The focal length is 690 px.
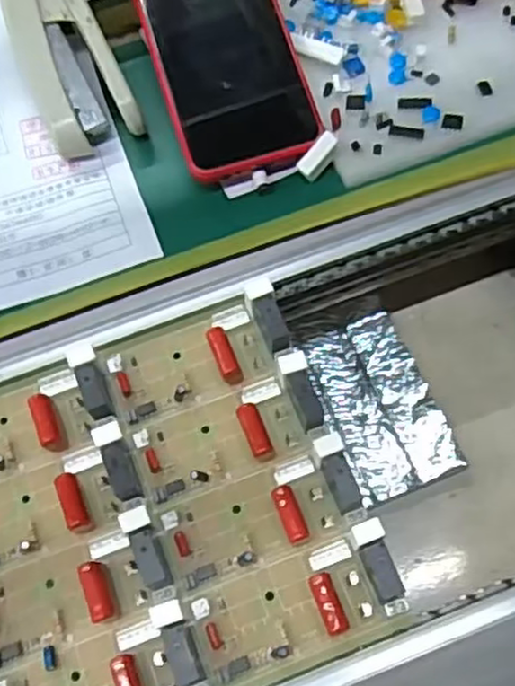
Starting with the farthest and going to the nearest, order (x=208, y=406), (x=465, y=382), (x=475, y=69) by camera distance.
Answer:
(x=465, y=382), (x=475, y=69), (x=208, y=406)

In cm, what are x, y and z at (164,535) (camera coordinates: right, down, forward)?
(-4.4, 9.3, 32.5)

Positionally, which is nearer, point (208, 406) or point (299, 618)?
point (299, 618)

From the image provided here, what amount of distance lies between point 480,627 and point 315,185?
0.793 feet

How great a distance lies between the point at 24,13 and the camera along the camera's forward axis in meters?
0.389

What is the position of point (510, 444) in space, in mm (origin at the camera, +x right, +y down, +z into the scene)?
(163, 66, 441)

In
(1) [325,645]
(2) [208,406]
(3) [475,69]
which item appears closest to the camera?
(1) [325,645]

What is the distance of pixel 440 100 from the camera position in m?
0.400

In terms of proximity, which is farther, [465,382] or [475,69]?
[465,382]

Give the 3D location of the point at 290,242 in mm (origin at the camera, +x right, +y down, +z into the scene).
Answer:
(18, -53, 382)

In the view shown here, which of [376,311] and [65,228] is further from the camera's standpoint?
[376,311]

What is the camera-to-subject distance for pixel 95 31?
0.390 meters

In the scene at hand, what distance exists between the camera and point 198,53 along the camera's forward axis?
500 millimetres

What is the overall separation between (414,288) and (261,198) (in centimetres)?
15.1

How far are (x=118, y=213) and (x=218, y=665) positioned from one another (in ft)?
0.793

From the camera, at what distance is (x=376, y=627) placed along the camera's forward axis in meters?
0.304

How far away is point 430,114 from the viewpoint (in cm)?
39.3

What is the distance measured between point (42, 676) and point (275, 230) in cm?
25.2

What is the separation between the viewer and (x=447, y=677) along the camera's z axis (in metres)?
0.287

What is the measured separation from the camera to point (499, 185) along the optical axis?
1.277ft

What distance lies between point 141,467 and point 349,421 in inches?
6.23

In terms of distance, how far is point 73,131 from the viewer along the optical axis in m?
0.394

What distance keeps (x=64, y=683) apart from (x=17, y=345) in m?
0.170
